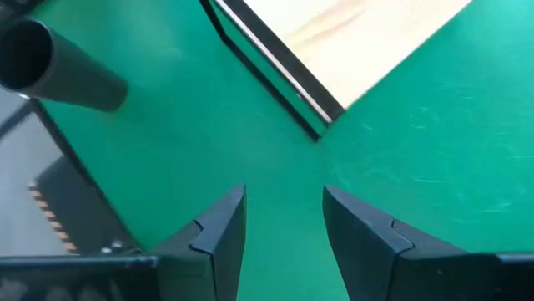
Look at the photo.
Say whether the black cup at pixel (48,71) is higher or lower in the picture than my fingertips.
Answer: higher
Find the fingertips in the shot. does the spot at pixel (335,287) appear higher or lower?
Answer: lower
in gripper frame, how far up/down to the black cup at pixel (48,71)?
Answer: 3.6 centimeters up
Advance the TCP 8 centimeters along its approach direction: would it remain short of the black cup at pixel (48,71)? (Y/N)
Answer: Y
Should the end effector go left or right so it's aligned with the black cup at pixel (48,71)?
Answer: left
